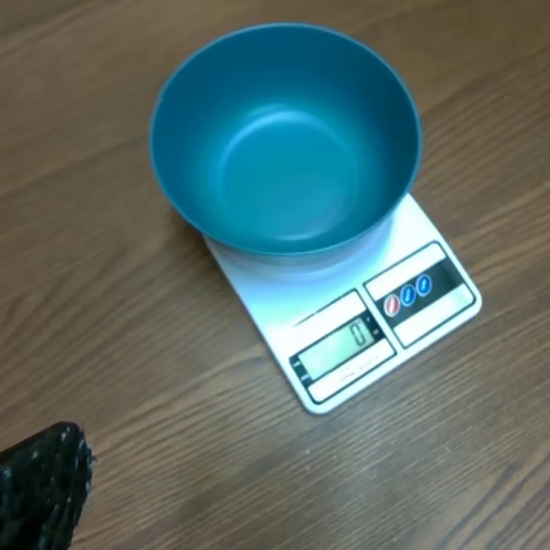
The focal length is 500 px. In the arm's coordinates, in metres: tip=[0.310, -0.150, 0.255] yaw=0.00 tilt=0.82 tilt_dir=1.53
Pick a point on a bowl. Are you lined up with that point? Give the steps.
Bowl: at (284, 145)
Going straight down, the gripper lands at: (313, 461)
Error right in the picture ≈ -0.026 m
Error up in the picture ≈ 0.221 m
Picture right, in the arm's axes = (cos(yaw), sin(yaw)) = (cos(0.00), sin(0.00)) = (1.000, 0.000)
Picture up, in the arm's axes = (-sin(yaw), cos(yaw)) = (0.000, 1.000)
Move = error right × picture right + error up × picture up = -0.026 × (1.000, 0.000) + 0.221 × (0.000, 1.000) = (-0.026, 0.221) m
Goal = tip + move = (0.310, -0.150) + (-0.026, 0.221) = (0.284, 0.071) m
Length of the move = √((-0.026)² + 0.221²) = 0.223 m
Lined up (within 0.02 m)? 0.223 ≥ 0.02, so no
